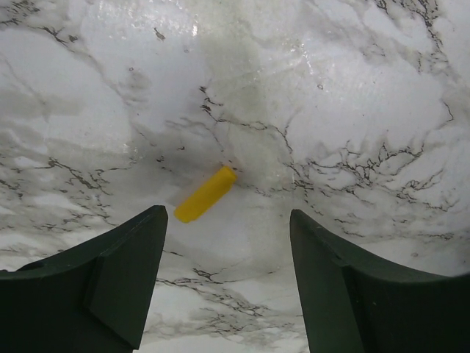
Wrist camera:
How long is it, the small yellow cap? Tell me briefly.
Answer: The object referred to as the small yellow cap is roughly 0.05 meters long.
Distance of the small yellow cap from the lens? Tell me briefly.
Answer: The small yellow cap appears at a camera distance of 0.17 meters.
